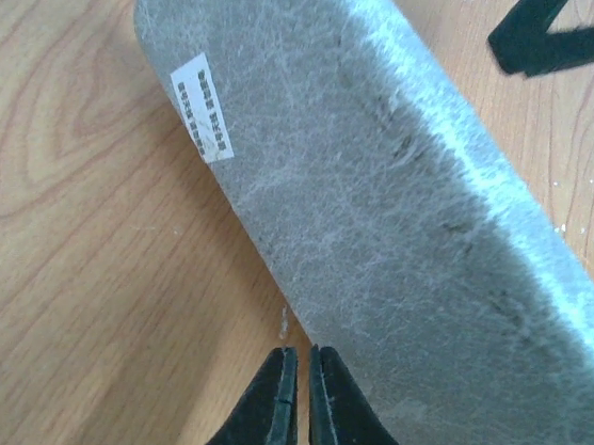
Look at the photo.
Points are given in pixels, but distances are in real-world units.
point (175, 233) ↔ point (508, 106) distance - 0.185 meters
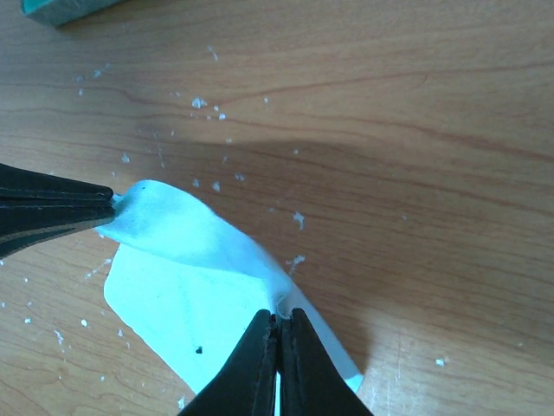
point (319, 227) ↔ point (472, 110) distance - 0.070 meters
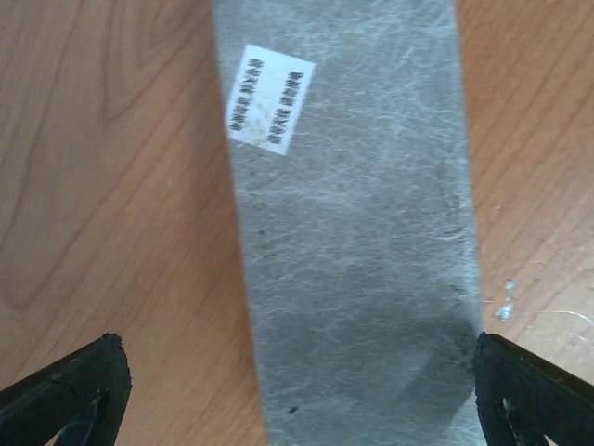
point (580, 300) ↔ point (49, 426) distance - 0.156 meters
